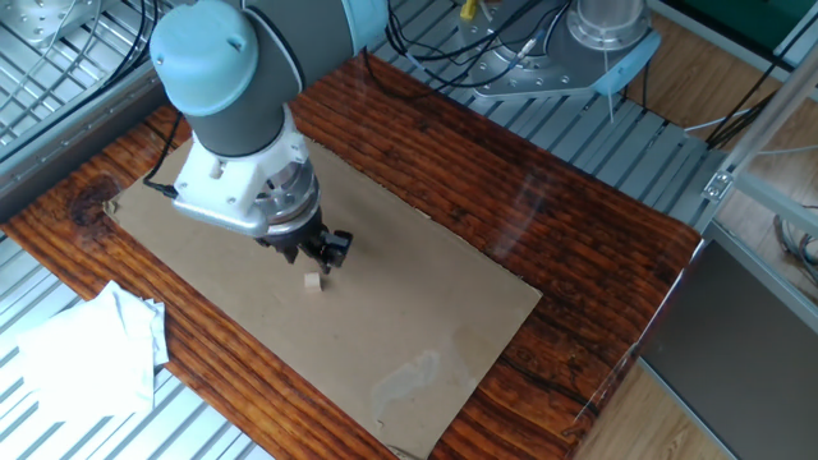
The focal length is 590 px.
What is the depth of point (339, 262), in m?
0.690
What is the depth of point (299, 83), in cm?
46.7
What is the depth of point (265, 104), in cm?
45.4
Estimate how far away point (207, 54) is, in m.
0.403
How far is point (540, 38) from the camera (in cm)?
93.0
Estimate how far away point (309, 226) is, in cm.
62.7
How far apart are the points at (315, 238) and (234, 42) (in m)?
0.283
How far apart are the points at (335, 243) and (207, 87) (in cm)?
28.4
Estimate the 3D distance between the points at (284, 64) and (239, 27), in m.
0.044
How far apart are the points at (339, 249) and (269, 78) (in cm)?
25.7
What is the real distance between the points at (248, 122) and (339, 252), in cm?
23.7
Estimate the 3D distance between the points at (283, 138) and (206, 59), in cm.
11.4
